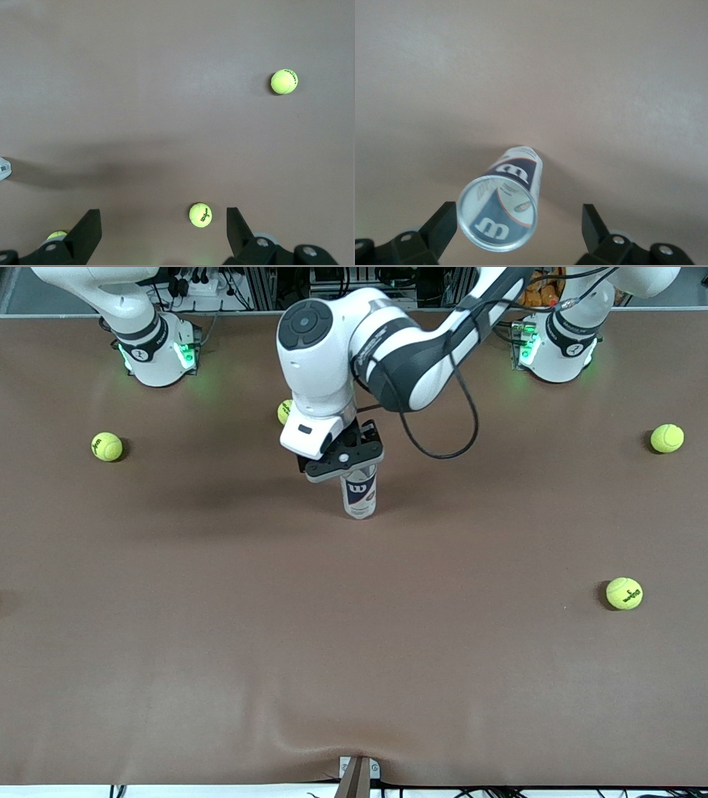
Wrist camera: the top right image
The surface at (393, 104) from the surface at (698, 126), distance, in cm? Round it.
~57 centimeters.
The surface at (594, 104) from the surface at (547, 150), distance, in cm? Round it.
~12 centimeters.
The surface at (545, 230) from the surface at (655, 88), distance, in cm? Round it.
~33 centimeters.
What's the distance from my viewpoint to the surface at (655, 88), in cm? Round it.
~37 centimeters.
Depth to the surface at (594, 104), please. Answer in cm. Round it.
~38 centimeters.
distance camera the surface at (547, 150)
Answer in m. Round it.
~0.40 meters.
